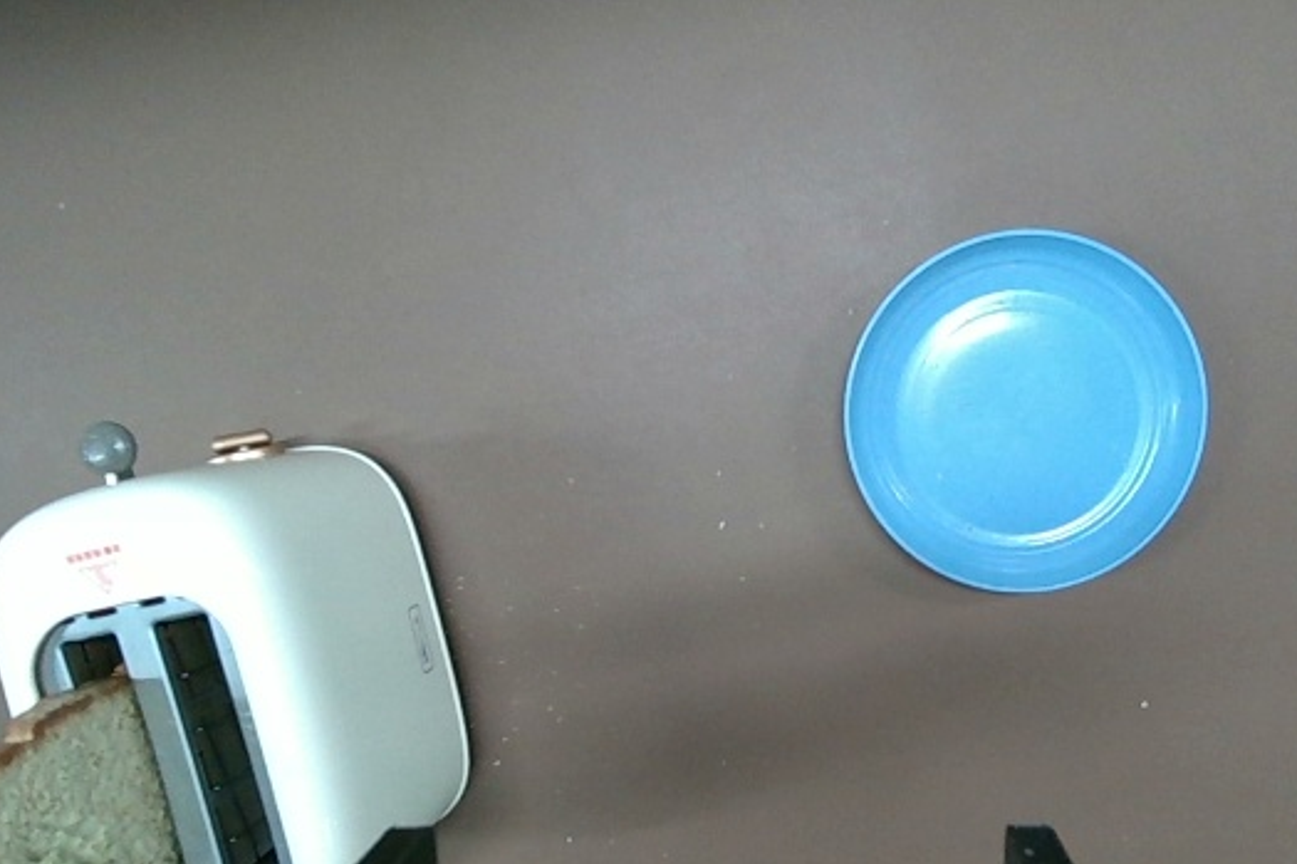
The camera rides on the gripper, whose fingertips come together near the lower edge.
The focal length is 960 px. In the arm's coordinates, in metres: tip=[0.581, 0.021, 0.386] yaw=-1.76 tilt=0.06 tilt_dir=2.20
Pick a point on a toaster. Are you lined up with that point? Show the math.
Toaster: pixel (251, 583)
Going straight down, the gripper lands at: (793, 503)
Error right in the picture: about -0.225 m
Error up in the picture: about -0.005 m
Picture right, in the arm's axes = (cos(yaw), sin(yaw)) = (cos(-1.76), sin(-1.76)) = (-0.188, -0.982)
Picture up, in the arm's axes = (-sin(yaw), cos(yaw)) = (0.982, -0.188)
Move = error right * picture right + error up * picture up = -0.225 * (-0.188, -0.982) + (-0.005) * (0.982, -0.188) = (0.037, 0.222) m
Target = tip + move = (0.581, 0.021) + (0.037, 0.222) = (0.618, 0.243) m
Distance to move = sqrt(0.037^2 + 0.222^2) = 0.225 m
Lined up (within 0.02 m)? 0.225 >= 0.02, so no
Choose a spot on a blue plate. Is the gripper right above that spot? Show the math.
Blue plate: pixel (1028, 380)
Going straight down, the gripper lands at: (793, 503)
Error right in the picture: about 0.133 m
Error up in the picture: about 0.068 m
Picture right, in the arm's axes = (cos(yaw), sin(yaw)) = (cos(-1.76), sin(-1.76)) = (-0.188, -0.982)
Picture up, in the arm's axes = (-sin(yaw), cos(yaw)) = (0.982, -0.188)
Move = error right * picture right + error up * picture up = 0.133 * (-0.188, -0.982) + 0.068 * (0.982, -0.188) = (0.042, -0.143) m
Target = tip + move = (0.581, 0.021) + (0.042, -0.143) = (0.623, -0.122) m
Distance to move = sqrt(0.042^2 + (-0.143)^2) = 0.149 m
Lined up (within 0.02 m)? 0.149 >= 0.02, so no
